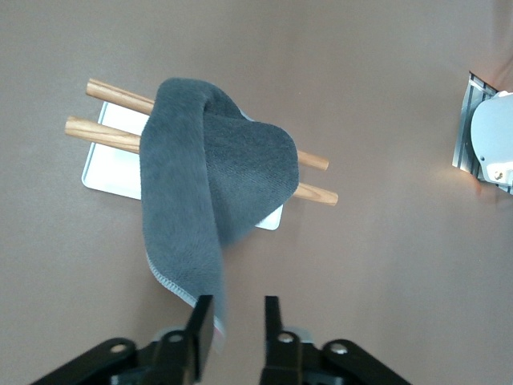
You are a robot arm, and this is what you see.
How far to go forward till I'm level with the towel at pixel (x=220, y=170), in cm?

Looks like 8.7 centimetres.

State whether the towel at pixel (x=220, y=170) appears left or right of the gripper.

I'm going with left.

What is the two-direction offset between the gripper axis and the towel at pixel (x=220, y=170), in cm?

It's 2.0 centimetres to the left and 7.5 centimetres up in the gripper's frame.

